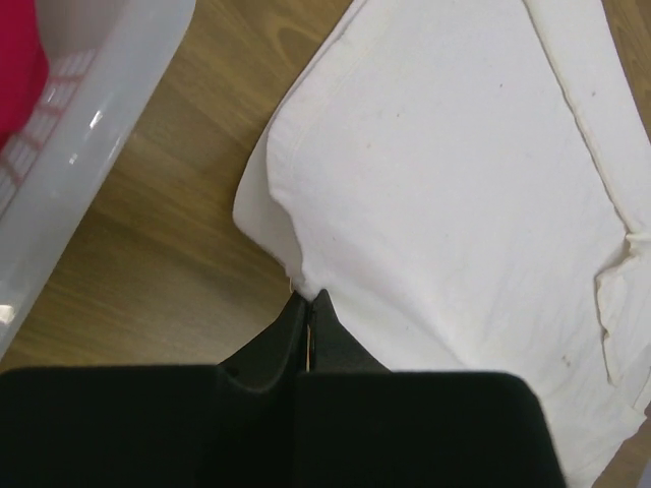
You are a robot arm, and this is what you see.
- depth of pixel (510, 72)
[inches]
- 12.3 in
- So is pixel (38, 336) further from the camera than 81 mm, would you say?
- yes
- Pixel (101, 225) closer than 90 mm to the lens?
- no
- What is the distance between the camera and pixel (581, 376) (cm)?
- 46.9 cm
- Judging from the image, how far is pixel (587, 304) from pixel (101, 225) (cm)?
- 47.8 cm
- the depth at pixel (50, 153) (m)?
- 0.092 m
